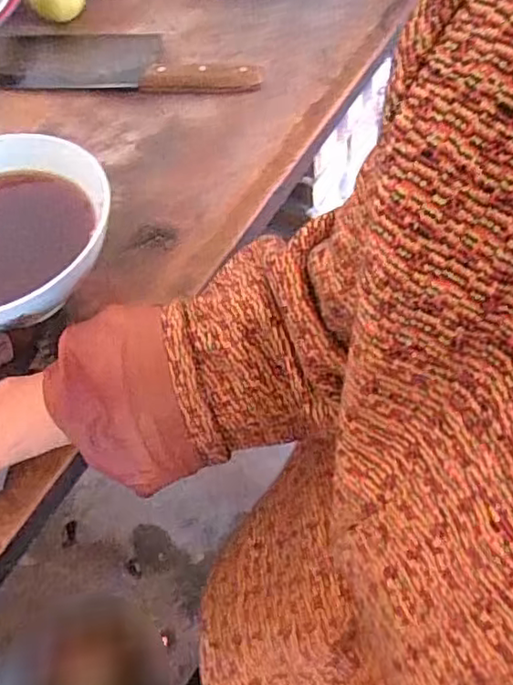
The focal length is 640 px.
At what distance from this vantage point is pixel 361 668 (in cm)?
43.4

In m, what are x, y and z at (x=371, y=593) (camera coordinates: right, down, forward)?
(0.052, 0.113, 0.314)

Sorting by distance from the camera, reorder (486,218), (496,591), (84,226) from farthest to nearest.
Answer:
(84,226) > (496,591) > (486,218)

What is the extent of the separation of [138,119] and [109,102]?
37mm

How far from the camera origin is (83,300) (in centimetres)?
49.5

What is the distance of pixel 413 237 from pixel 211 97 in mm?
445

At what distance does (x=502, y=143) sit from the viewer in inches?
7.77

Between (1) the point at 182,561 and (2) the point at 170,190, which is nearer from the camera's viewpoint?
(2) the point at 170,190

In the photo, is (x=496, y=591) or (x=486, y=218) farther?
(x=496, y=591)

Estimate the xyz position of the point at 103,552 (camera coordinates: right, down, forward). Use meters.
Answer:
(-0.229, 0.307, 0.984)

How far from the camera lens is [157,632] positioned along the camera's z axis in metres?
0.95

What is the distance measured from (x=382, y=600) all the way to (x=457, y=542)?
66mm

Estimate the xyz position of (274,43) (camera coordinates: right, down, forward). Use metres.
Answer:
(0.019, -0.319, 0.650)

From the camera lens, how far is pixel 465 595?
26.0cm

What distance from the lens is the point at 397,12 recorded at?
0.67m

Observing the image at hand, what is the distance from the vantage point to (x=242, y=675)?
463 mm

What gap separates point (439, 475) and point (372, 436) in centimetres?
3.1

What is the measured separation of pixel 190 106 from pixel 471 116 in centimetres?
45.1

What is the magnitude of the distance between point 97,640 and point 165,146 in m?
0.71

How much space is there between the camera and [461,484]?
25.5cm

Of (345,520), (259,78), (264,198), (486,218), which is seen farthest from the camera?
(259,78)

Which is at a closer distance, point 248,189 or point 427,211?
point 427,211

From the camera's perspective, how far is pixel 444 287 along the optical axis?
0.729ft
